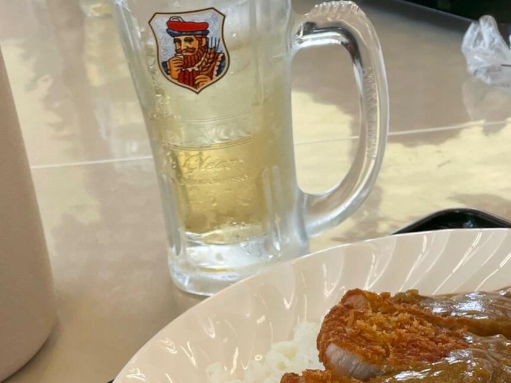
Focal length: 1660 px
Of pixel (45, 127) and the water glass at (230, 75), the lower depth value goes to the water glass at (230, 75).
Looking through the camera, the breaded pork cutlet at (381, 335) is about 58.3 centimeters away.
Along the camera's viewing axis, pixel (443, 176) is 78.0 centimeters out.
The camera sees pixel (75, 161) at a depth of 85.2 centimeters.
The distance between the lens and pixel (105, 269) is 74.9 centimeters.
